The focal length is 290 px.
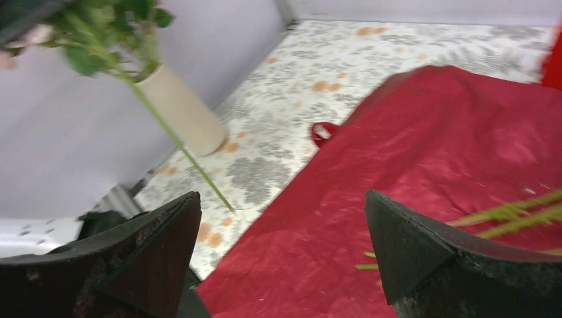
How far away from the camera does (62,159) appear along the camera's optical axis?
0.66 m

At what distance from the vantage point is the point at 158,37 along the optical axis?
701 millimetres

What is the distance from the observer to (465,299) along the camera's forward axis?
6.7 cm

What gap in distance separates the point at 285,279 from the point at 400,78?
419mm

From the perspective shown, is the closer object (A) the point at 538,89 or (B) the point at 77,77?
(A) the point at 538,89

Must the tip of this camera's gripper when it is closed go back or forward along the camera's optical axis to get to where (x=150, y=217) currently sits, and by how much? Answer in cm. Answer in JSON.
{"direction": "back", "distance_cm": 4.7}

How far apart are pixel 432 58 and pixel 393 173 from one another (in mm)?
285

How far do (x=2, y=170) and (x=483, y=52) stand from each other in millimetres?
983

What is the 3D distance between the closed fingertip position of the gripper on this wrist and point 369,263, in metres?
0.29

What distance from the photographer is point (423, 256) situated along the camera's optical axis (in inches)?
3.41

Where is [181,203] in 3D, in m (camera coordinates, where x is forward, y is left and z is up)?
(0.123, 0.044, -0.018)

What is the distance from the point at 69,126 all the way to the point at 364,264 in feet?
2.25

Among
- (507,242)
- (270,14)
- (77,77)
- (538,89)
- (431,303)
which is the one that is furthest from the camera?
(270,14)

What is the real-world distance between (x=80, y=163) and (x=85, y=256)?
0.76 metres

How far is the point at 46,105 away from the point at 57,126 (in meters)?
0.05

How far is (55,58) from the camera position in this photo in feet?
1.92

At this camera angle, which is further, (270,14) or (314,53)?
(270,14)

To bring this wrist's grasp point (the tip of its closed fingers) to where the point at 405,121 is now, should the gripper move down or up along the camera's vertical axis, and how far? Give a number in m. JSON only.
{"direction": "up", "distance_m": 0.086}

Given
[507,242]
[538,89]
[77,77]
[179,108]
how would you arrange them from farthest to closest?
[77,77]
[179,108]
[538,89]
[507,242]

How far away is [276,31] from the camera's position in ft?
2.99

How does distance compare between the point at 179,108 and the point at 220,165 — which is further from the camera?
the point at 220,165

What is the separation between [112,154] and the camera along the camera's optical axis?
0.73m

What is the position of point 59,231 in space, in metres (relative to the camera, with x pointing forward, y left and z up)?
(0.430, 0.340, -0.105)

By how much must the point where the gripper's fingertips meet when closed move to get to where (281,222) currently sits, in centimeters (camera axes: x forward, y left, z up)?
(32.7, 0.2, -8.2)

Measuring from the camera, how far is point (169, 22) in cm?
48.9

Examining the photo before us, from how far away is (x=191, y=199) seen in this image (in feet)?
0.44

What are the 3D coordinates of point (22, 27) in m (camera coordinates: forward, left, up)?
(0.218, 0.200, 0.103)
